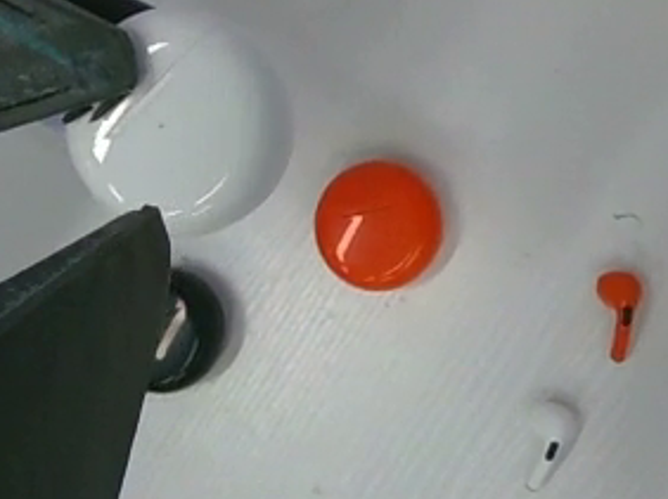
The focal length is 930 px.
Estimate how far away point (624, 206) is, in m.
0.343
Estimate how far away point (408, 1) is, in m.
0.368
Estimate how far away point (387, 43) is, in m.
0.368
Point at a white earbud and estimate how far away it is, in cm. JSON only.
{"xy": [553, 422], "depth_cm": 33.6}
